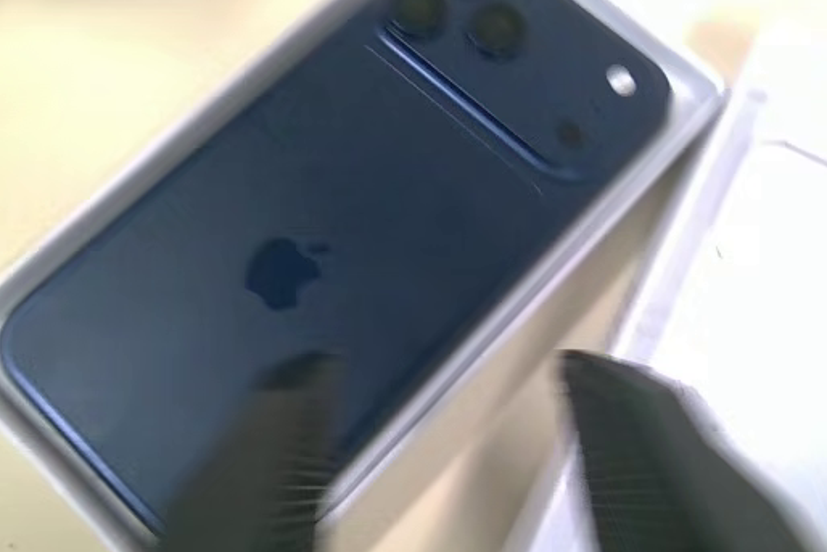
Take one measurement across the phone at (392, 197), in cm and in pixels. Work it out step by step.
Real span ≈ 15.6 cm
Opposite edges: (91, 465), (594, 19)
Span in the image = √((594 − 91)² + (465 − 19)²) = 672 px
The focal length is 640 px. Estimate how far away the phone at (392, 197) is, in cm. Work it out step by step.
Depth = focal length × real span ÷ span in the image = 640 × 15.6 ÷ 672 = 14.9 cm
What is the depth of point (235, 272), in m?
0.140
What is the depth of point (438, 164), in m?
0.148
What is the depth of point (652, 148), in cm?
15.5
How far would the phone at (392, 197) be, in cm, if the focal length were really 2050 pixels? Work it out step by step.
Depth = focal length × real span ÷ span in the image = 2050 × 15.6 ÷ 672 = 47.6 cm
